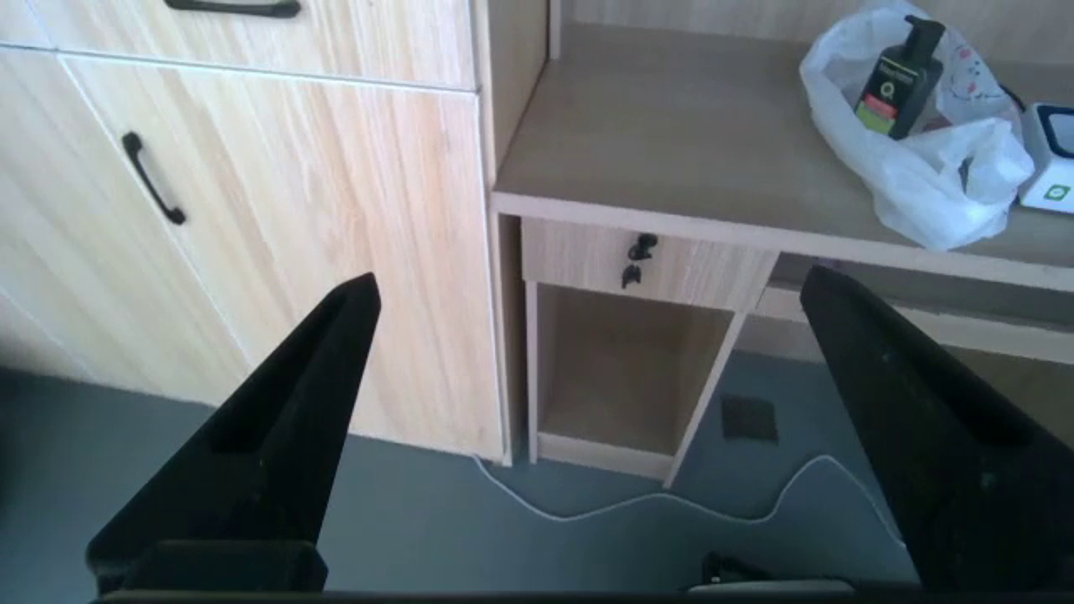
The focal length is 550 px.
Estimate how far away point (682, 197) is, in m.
0.594
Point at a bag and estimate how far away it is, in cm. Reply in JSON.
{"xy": [945, 175], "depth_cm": 51.6}
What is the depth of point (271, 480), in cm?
8.1
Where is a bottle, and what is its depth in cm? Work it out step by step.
Pixel: (908, 69)
Opposite edges: (878, 62), (932, 89)
Size in the image = sqrt((932 - 878)**2 + (89 - 62)**2) = 60 px
Real size ~ 6.5 cm
Depth = focal length * real size / size in the image = 550 * 6.5 / 60 = 59.6 cm
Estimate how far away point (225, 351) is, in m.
0.925
